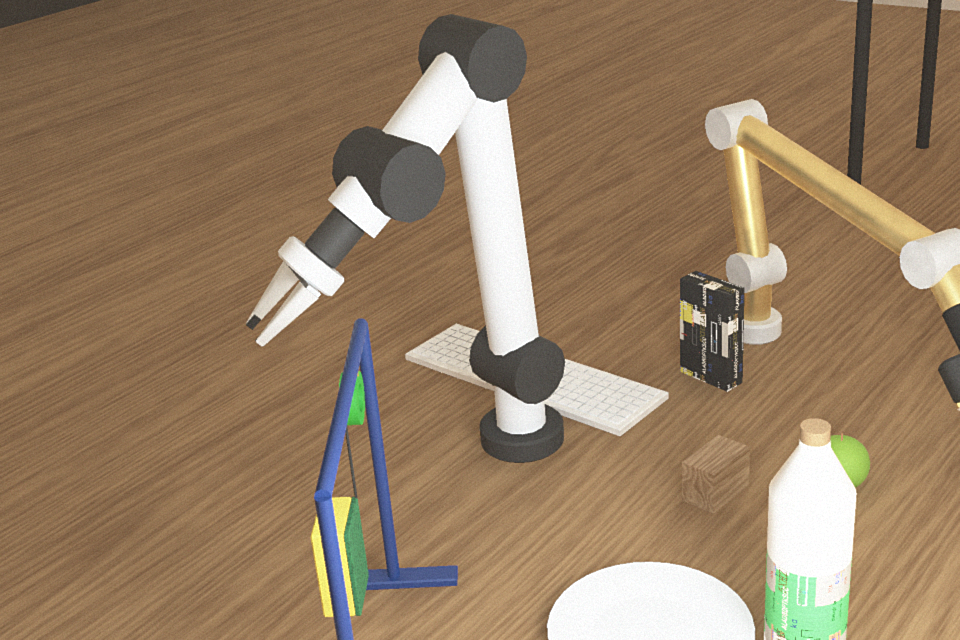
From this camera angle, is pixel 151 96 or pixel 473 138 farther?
pixel 151 96

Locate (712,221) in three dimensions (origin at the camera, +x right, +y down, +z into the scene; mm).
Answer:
(467, -198, 2562)

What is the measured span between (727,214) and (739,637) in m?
1.289

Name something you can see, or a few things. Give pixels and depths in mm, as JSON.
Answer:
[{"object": "block", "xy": [715, 473], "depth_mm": 1666}, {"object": "bottle", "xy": [809, 542], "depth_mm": 1304}]

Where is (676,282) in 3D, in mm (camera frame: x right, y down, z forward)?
(358, -68, 2324)

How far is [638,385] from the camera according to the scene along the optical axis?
1.974m

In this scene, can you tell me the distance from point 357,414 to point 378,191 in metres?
0.262

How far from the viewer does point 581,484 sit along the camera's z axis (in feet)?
5.820

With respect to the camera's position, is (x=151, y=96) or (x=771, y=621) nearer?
(x=771, y=621)

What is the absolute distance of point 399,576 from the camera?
1603 mm

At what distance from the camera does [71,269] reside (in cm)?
258.8

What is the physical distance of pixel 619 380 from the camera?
1.989m

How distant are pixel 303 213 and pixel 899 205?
1244 millimetres

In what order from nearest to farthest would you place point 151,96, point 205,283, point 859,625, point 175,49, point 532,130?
1. point 859,625
2. point 205,283
3. point 532,130
4. point 151,96
5. point 175,49

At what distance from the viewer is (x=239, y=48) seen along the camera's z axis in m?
4.098

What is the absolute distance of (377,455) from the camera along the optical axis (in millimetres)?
1517

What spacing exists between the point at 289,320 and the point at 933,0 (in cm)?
181.7

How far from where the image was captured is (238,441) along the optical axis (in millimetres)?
1944
